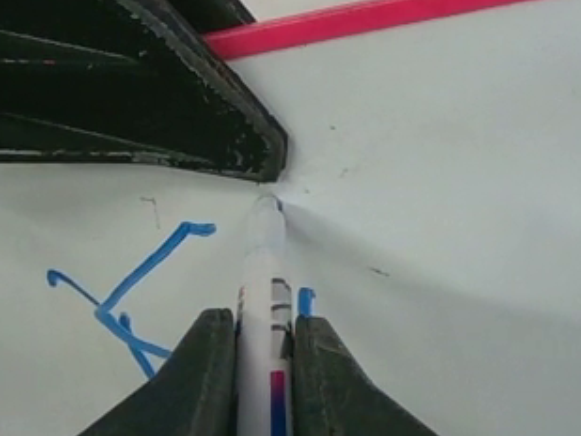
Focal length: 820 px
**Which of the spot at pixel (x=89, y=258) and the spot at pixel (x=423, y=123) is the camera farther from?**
spot at pixel (x=89, y=258)

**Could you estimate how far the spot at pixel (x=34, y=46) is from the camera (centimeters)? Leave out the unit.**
16.7

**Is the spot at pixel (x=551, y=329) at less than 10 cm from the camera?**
no

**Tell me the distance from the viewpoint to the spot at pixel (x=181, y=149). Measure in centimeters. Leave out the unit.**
17.9

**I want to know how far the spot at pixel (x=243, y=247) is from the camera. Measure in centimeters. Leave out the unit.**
18.5

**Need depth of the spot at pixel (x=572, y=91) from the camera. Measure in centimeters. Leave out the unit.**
16.2

